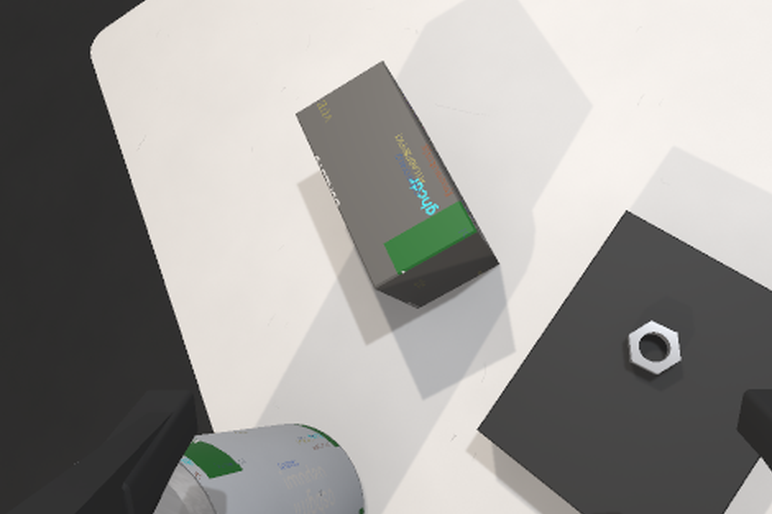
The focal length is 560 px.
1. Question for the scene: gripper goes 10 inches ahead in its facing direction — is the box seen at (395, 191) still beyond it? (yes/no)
no
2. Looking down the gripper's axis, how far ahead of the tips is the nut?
Roughly 3.4 inches.
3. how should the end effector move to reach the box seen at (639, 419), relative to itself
Move the gripper 2.8 inches to the right, 2.4 inches down and 3.3 inches forward.
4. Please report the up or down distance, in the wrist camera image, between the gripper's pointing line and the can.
Move 2.8 inches down.
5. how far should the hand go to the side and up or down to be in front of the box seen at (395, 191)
0.7 inches to the left and 0.6 inches up.
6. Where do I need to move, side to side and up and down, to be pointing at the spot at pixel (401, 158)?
Needs 0.6 inches to the left and 1.1 inches up to point at the spot at pixel (401, 158).
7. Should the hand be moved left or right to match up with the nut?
Looks like right.
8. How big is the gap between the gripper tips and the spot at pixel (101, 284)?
About 11.6 inches from the spot at pixel (101, 284).
